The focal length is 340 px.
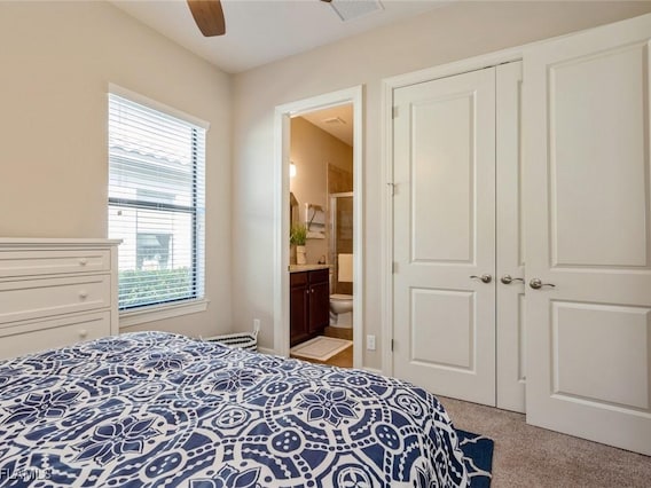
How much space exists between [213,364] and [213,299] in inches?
88.9

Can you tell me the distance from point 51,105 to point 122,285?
4.25ft

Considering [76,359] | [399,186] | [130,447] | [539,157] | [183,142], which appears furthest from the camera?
[183,142]

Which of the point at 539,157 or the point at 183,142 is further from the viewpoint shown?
the point at 183,142

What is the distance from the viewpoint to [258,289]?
3431 millimetres

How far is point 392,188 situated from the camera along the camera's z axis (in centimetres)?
266

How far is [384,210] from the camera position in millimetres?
2687

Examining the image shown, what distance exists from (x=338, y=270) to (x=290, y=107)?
2.72m

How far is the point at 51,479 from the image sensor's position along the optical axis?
2.19ft

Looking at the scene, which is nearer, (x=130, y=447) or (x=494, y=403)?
(x=130, y=447)

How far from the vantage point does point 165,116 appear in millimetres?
2974

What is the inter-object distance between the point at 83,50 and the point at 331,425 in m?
2.91

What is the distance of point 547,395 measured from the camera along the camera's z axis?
1977 mm

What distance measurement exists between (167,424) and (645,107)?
257 centimetres

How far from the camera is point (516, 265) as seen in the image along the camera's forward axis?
7.19 ft

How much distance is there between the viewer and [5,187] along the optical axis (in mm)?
2054

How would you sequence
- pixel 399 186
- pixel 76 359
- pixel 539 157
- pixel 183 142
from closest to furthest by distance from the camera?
pixel 76 359 < pixel 539 157 < pixel 399 186 < pixel 183 142

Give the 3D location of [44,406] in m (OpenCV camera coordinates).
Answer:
(-0.76, 0.44, 0.95)

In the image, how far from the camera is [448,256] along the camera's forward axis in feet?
7.98

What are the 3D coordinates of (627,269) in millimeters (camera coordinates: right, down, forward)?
(1643, 140, 1779)

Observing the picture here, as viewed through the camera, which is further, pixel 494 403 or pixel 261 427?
pixel 494 403

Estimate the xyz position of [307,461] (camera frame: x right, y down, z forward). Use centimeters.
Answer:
(-4, 45, 71)

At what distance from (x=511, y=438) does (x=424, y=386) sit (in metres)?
0.71
